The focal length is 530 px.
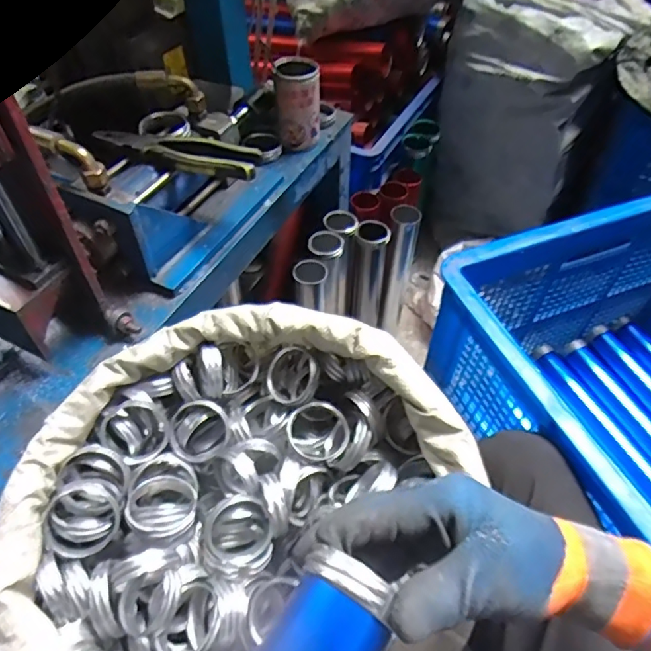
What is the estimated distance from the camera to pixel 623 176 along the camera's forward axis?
108.5 centimetres

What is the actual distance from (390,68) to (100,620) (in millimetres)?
1079

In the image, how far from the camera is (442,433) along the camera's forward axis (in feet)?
1.425

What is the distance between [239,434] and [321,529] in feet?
0.799

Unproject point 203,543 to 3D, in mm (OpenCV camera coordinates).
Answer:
(-105, 188, 452)

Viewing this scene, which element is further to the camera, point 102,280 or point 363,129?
point 363,129

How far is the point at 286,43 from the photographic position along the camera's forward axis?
98.5 centimetres

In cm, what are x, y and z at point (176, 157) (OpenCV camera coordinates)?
(-16.8, -18.9, 59.1)

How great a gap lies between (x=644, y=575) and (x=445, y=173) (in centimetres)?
110.0

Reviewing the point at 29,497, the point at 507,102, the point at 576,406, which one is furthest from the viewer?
the point at 507,102

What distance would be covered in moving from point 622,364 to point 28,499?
0.903 m

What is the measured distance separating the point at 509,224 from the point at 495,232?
1.64 inches

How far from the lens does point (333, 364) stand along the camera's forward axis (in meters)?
0.514

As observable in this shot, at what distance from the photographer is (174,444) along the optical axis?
505 mm

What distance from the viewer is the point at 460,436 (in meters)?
0.431

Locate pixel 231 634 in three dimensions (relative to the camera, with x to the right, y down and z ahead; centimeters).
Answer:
(-7.3, 24.0, 40.8)

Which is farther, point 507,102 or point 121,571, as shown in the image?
point 507,102

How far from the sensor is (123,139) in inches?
23.89

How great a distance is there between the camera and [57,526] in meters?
0.429

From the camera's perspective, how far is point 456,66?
3.629 ft

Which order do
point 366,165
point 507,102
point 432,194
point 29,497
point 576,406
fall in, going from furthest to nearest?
point 432,194, point 507,102, point 366,165, point 576,406, point 29,497

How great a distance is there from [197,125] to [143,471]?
41.6 centimetres
